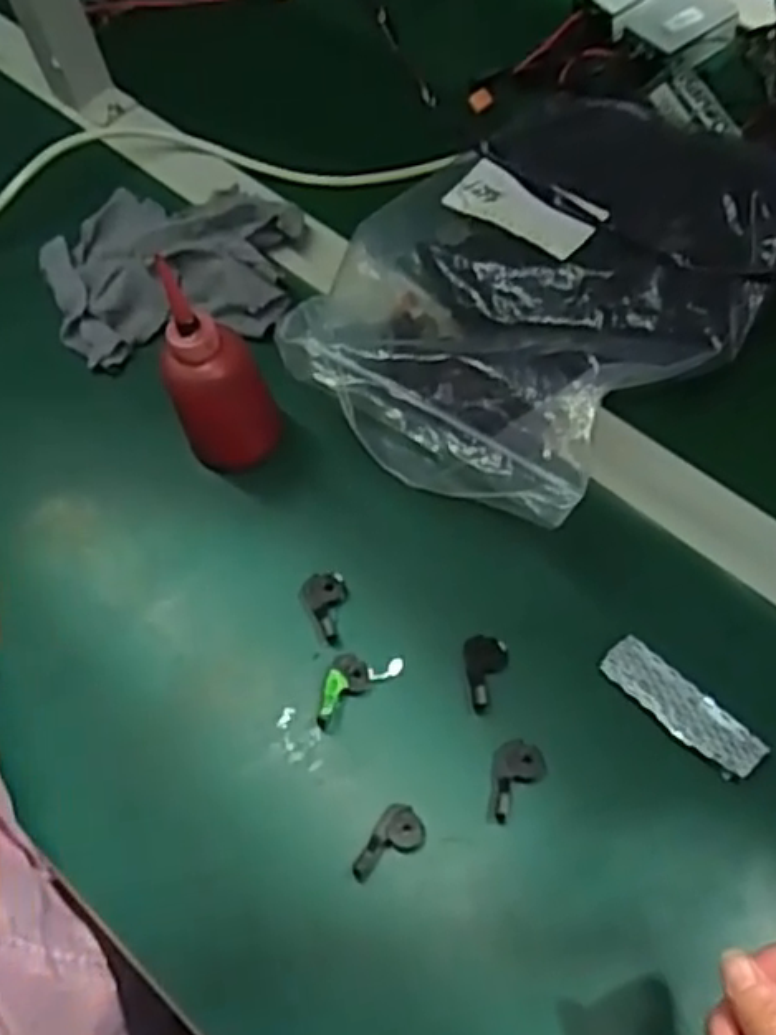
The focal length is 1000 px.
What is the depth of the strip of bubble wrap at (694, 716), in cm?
57.6
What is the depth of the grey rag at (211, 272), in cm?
76.6
